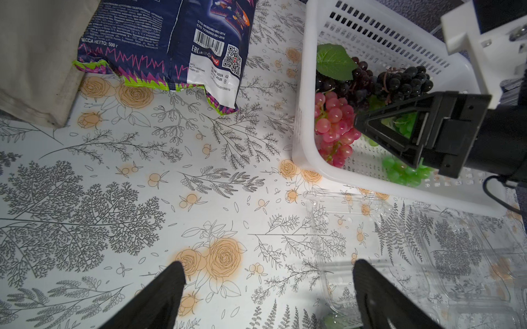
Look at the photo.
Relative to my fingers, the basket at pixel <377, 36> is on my right.
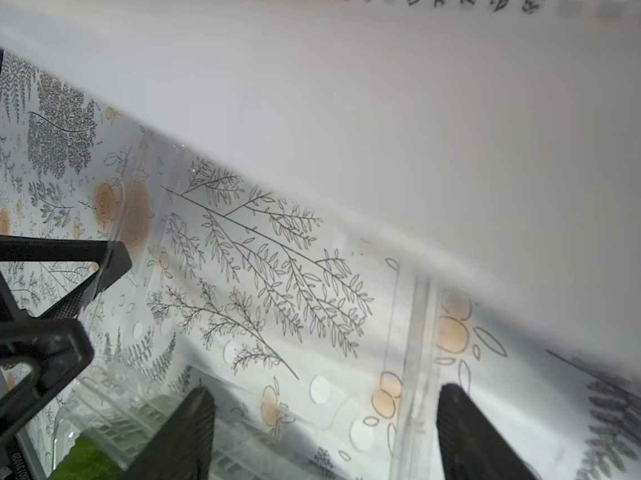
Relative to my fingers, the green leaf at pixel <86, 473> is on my left.
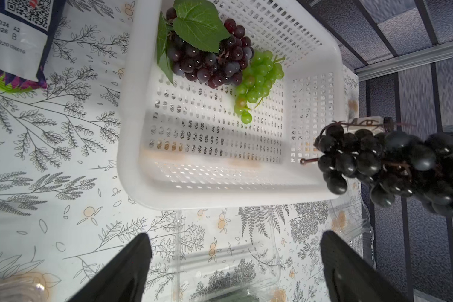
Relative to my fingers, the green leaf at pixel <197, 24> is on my left.
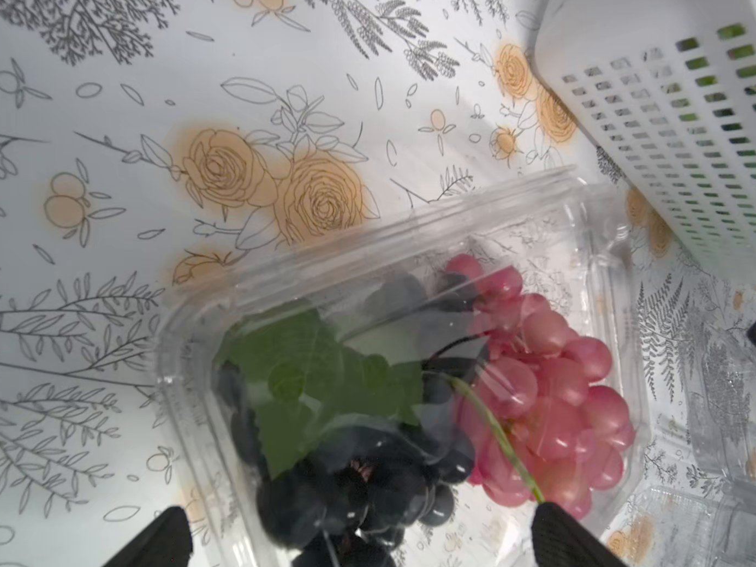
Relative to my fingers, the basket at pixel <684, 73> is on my right.
